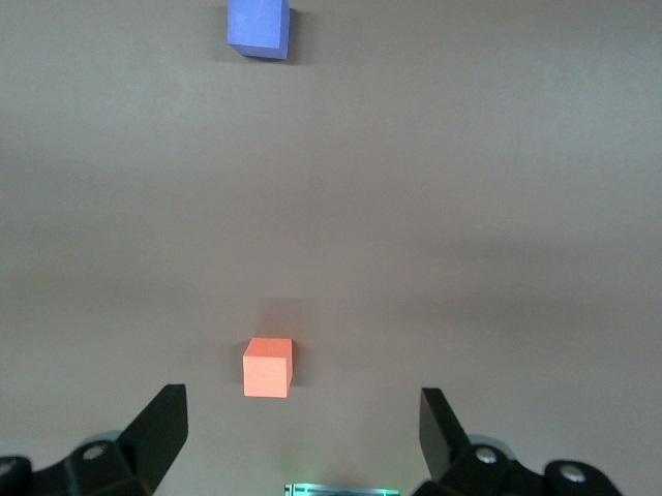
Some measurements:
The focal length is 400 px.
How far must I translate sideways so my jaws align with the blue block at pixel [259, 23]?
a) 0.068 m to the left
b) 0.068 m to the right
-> a) 0.068 m to the left
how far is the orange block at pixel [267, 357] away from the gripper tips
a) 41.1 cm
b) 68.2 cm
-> a) 41.1 cm
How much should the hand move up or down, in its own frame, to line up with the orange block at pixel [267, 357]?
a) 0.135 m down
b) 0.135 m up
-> a) 0.135 m down
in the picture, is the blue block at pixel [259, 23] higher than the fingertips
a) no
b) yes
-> b) yes
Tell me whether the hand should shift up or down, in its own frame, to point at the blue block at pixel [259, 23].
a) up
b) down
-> a) up
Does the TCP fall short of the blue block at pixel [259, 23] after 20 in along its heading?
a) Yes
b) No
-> b) No
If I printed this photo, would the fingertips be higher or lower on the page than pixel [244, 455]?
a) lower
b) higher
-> b) higher
